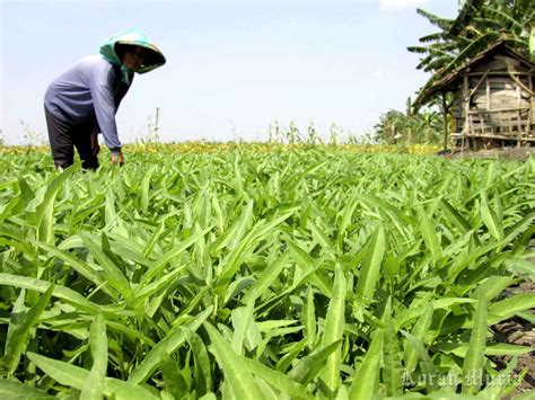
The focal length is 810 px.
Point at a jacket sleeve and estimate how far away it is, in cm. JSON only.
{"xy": [105, 105], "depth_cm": 482.6}
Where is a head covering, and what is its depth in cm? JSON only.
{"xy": [134, 41], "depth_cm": 479.2}
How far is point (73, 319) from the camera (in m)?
2.427
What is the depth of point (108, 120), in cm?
480.7
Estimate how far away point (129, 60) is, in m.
4.934
